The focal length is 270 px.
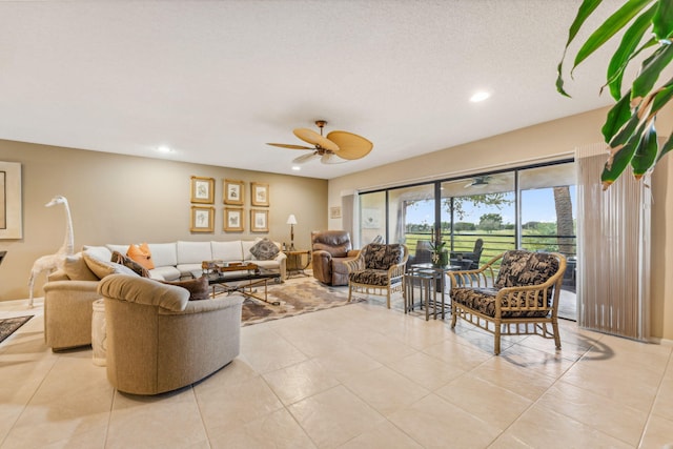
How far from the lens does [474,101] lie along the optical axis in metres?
2.85

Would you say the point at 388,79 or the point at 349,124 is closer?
the point at 388,79

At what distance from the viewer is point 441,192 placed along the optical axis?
474cm

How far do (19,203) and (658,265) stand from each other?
8143 millimetres

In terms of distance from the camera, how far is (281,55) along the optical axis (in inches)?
82.7

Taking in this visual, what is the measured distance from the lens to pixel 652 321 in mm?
2715

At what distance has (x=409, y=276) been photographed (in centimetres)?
366

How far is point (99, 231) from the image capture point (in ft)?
15.4

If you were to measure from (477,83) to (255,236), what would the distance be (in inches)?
204

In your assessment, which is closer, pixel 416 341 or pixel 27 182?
pixel 416 341

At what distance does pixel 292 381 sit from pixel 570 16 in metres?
3.07

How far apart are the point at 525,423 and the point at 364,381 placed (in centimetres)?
99

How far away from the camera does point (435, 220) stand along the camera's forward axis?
4.82 metres

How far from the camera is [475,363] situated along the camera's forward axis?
2.28 meters

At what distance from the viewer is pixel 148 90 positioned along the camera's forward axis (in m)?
2.63

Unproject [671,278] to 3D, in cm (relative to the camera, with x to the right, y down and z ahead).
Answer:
(326, 52, 264)

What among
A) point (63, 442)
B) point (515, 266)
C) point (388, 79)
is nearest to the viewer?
point (63, 442)

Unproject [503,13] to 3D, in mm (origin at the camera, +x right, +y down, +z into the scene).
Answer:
(1046, -1326, 1704)

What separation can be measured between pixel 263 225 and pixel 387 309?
12.3 ft

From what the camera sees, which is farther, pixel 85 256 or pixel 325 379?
pixel 85 256

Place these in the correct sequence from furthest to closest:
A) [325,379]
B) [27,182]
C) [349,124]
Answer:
[27,182], [349,124], [325,379]

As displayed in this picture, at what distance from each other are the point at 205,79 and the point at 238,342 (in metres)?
2.33

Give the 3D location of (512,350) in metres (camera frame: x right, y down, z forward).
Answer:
(1.64, 1.17, 2.53)
